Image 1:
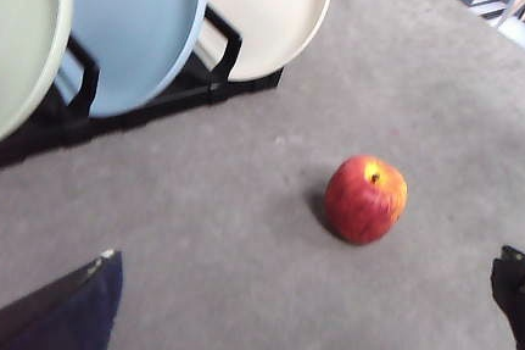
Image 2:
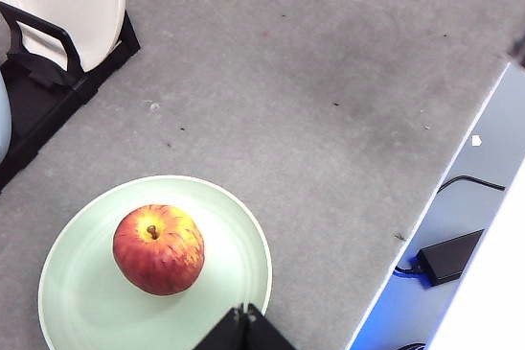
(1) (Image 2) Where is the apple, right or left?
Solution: Left
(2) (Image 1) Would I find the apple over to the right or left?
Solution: Right
